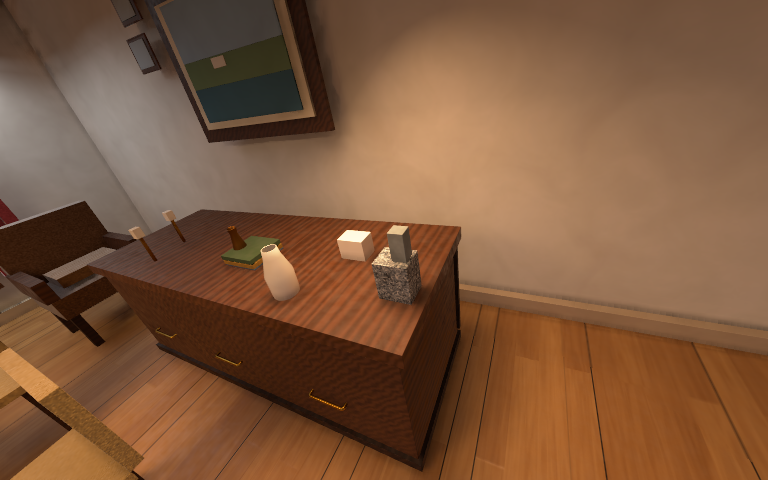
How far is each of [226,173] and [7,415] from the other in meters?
2.302

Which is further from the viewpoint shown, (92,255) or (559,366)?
(92,255)

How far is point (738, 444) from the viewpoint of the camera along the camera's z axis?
123.8 centimetres

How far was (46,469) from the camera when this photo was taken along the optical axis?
113.2 centimetres

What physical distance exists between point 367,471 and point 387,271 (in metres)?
1.050

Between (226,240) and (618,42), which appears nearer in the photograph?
(618,42)

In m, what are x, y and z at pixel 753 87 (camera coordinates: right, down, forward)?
(1.461, -0.603, 1.131)

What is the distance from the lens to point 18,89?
9.839ft

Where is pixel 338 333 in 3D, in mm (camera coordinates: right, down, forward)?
(-162, 333, 1019)

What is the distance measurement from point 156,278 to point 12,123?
3.296 m

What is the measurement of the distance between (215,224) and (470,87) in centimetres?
196.6

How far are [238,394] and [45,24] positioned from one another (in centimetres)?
397.6

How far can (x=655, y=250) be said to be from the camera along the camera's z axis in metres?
1.568

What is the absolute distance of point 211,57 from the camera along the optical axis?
6.338 feet

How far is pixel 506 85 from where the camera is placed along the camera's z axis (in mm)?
1468

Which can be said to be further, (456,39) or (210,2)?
(210,2)

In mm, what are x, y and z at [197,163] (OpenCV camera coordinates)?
(-1881, -772, 2887)

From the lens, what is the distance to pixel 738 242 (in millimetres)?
1399

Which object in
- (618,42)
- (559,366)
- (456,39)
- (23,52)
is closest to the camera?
(618,42)

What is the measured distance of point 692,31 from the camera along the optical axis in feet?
3.686

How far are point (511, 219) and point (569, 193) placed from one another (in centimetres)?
34.0

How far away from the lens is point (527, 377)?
1637 mm

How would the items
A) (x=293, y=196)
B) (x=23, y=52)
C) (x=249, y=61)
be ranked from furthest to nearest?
(x=23, y=52), (x=293, y=196), (x=249, y=61)
